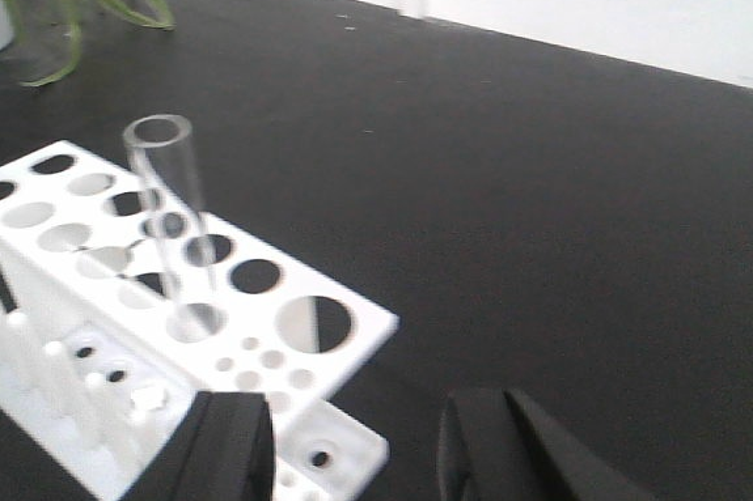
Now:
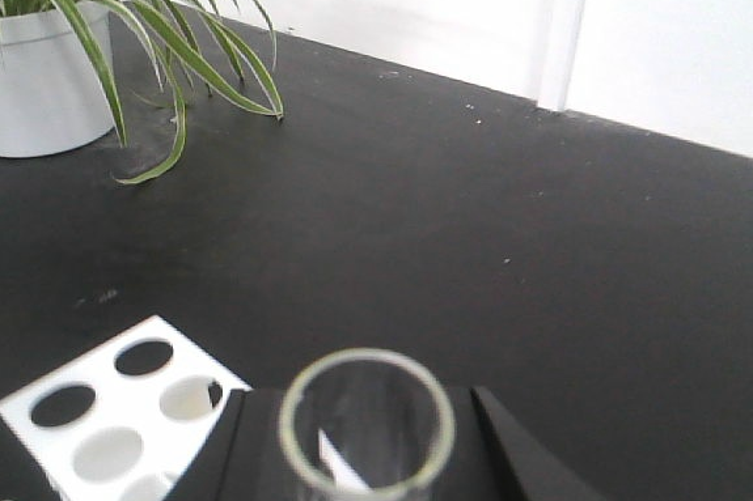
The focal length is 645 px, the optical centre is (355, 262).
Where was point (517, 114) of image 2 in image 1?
[383, 21]
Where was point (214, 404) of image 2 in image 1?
[109, 185]
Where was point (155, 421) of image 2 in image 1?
[64, 197]
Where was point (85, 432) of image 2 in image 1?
[10, 205]
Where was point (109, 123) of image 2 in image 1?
[7, 37]
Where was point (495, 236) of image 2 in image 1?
[358, 112]
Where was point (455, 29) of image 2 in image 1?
out of view
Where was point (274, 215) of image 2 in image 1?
[166, 105]
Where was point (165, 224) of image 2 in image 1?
[67, 116]
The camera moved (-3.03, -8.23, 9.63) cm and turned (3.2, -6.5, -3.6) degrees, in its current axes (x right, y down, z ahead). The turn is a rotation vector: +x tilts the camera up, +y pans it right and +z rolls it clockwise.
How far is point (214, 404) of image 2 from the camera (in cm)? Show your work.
In image 1: (109, 185)
Lens distortion: small
Corrected for the turn = (109, 185) rotated by (-3.2, 6.5, 3.6) degrees = (195, 211)
Disparity in y = 211 - 404 = -193 px
Pixels from centre = 211 - 262 = -51 px
Depth = (focal length * move down - pixels from centre * move ahead) / disparity = (645 * (-8.23) - (-51) * 9.63) / (-193) = (-5308.35 - (-491.13)) / (-193) = -4817.22 / (-193) = 25.0 cm
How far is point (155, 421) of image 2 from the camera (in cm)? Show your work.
In image 1: (64, 197)
Lens distortion: small
Corrected for the turn = (64, 197) rotated by (-3.2, 6.5, 3.6) degrees = (152, 220)
Disparity in y = 220 - 421 = -201 px
Pixels from centre = 220 - 262 = -42 px
Depth = (focal length * move down - pixels from centre * move ahead) / disparity = (645 * (-8.23) - (-42) * 9.63) / (-201) = (-5308.35 - (-404.46)) / (-201) = -4903.89 / (-201) = 24.4 cm
